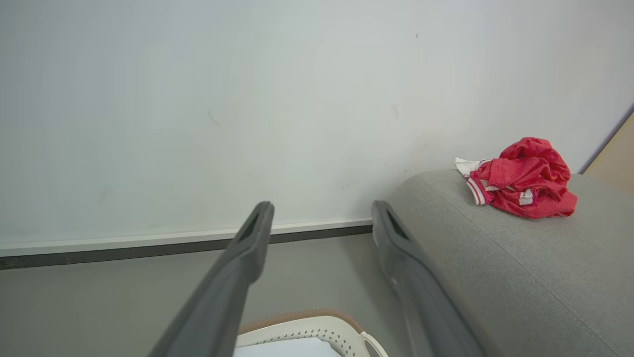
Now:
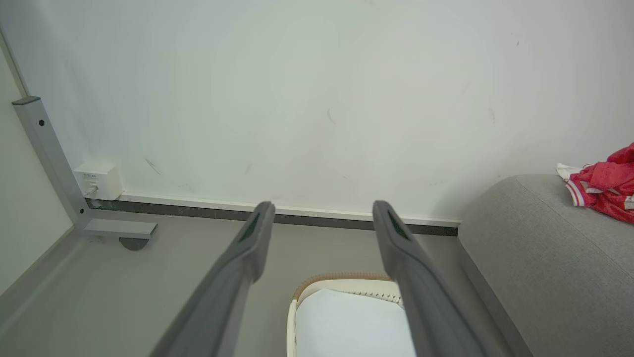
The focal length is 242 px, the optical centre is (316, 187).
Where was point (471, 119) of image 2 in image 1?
[376, 116]
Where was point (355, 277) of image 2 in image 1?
[263, 326]
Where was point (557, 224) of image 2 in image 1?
[463, 226]
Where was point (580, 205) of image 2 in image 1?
[481, 203]
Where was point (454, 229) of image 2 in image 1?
[369, 226]
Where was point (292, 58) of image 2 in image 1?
[143, 38]
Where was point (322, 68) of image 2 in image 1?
[191, 54]
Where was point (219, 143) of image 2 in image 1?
[48, 162]
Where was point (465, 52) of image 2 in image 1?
[365, 43]
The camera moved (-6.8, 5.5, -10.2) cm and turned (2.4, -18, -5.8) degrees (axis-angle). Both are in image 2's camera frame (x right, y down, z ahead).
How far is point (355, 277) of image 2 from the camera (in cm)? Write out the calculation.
Match in image 1: (263, 326)
Lens distortion: small
Corrected for the turn = (263, 326) rotated by (-2.4, 18, 5.8) degrees = (325, 333)
Parallax in y = 333 - 277 = 56 px
Pixels from centre = 333 - 187 = 146 px
Depth = (focal length · move down - pixels from centre · move ahead) / parallax = (242 · 5.5 - 146 · (-10.2)) / 56 = (1331 - (-1489.2)) / 56 = 2820.2 / 56 = 50.4 cm
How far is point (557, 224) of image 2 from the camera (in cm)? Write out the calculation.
Match in image 1: (463, 226)
Lens distortion: too large to triangulate
Depth ≈ 45.6 cm
